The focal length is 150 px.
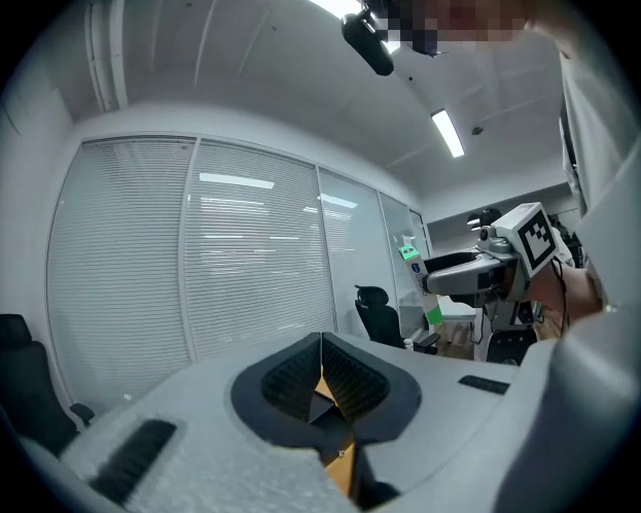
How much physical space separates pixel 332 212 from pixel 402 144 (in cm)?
238.3

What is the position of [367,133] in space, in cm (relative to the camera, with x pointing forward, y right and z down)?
(212.1, 78.0, -203.2)

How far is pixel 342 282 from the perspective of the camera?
53.76 inches

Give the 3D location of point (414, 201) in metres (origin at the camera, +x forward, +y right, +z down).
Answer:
(2.900, 1.972, -1.166)

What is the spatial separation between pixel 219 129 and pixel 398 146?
2.918 m

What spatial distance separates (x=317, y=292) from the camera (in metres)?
1.204

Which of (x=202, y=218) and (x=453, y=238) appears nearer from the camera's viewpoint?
(x=202, y=218)

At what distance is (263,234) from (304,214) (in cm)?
38.2

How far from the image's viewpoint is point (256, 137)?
3.500 ft

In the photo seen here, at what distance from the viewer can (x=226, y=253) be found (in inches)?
34.16

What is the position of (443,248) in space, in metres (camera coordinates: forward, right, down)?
(2.961, 2.770, -0.179)

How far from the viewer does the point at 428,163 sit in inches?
112.11

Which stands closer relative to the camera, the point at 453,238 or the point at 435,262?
the point at 435,262

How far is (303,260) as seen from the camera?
1.173 meters

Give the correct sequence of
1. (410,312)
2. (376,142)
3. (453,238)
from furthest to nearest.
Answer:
(453,238), (376,142), (410,312)

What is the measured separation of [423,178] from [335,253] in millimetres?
3366

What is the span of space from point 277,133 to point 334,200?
84.5 centimetres

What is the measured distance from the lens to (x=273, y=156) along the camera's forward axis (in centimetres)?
115.0

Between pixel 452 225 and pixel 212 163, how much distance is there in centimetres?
420.1

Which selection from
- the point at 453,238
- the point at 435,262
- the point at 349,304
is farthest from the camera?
the point at 453,238

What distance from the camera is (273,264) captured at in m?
1.032

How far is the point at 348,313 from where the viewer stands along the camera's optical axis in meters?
1.354

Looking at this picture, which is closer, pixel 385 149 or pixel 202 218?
pixel 202 218
